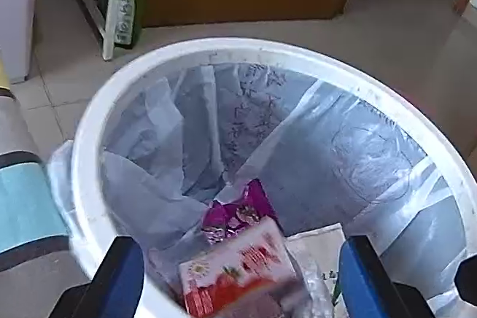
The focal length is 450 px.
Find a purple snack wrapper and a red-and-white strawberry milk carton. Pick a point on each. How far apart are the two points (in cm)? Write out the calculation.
Purple snack wrapper: pixel (239, 210), depth ≈ 34.6 cm
Red-and-white strawberry milk carton: pixel (232, 272), depth ≈ 26.9 cm
Difference across the image ≈ 2.6 cm
Depth difference = 34.6 - 26.9 = 7.7 cm
Distance = sqrt(difference across the image^2 + depth difference^2) = sqrt(2.6^2 + 7.7^2) = 8.1 cm
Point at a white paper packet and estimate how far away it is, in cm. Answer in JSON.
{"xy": [323, 246], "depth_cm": 32.1}
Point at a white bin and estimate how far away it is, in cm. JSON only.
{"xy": [97, 159], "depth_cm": 20.3}
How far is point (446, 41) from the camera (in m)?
1.95
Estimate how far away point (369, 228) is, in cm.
32.8
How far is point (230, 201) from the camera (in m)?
0.38
